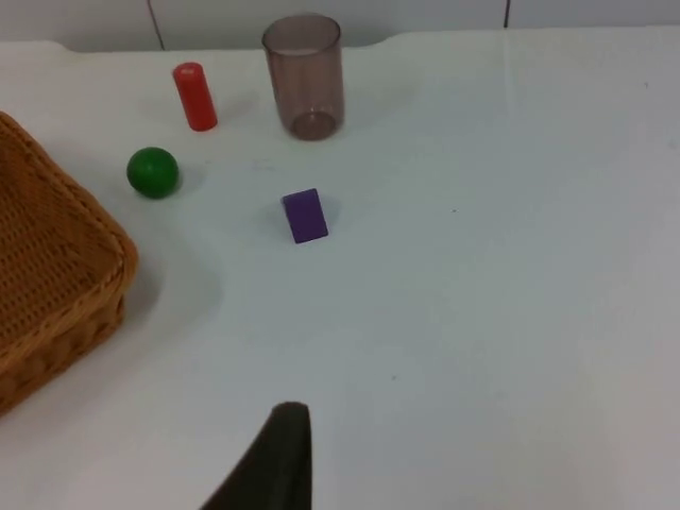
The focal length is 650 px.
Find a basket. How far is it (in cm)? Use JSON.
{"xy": [67, 257], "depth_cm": 54.0}
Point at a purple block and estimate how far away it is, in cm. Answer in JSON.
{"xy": [305, 218], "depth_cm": 53.3}
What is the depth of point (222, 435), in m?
0.430
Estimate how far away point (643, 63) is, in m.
0.676
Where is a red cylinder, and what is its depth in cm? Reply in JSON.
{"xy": [189, 79], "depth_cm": 61.5}
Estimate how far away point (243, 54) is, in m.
0.750
